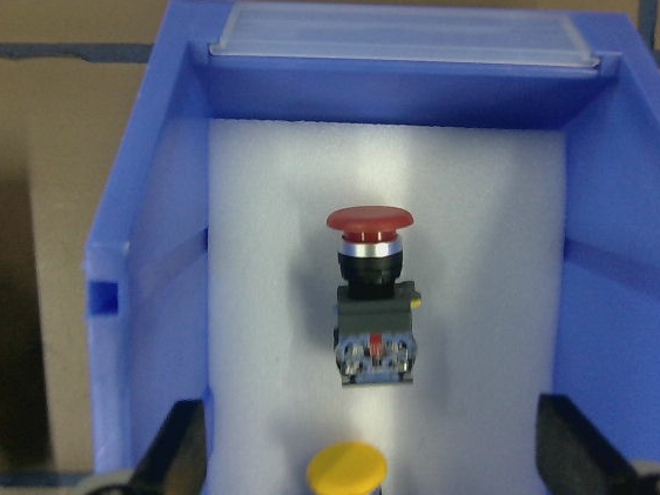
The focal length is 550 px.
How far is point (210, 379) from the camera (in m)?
0.272
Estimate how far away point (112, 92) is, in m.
0.288
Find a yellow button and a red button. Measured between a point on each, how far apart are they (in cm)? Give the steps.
Yellow button: at (350, 468), depth: about 25.8 cm
Red button: at (368, 223), depth: about 23.5 cm
Offset in the image plane: about 11.6 cm
Depth offset = 25.8 - 23.5 = 2.3 cm
Distance = sqrt(offset in the image plane^2 + depth offset^2) = sqrt(11.6^2 + 2.3^2) = 11.8 cm
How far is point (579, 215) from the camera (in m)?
0.254
